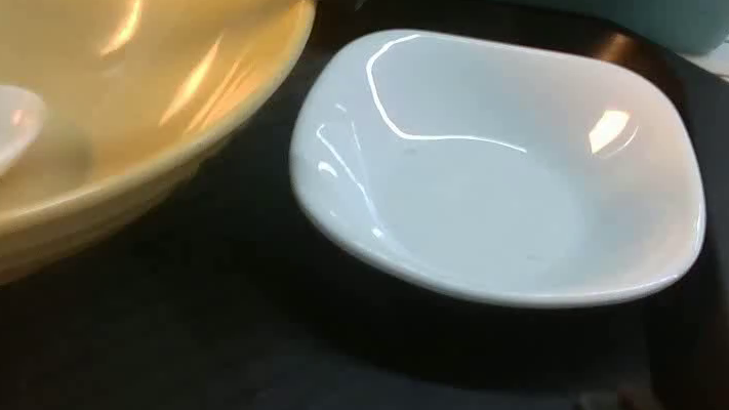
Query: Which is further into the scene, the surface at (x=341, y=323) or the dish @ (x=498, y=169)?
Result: The dish @ (x=498, y=169).
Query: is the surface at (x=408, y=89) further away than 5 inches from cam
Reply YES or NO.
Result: YES.
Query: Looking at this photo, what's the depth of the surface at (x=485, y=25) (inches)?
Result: Around 13.7 inches.
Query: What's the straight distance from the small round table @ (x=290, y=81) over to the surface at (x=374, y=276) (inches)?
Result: I can't answer that: there isn't a small round table in the photo.
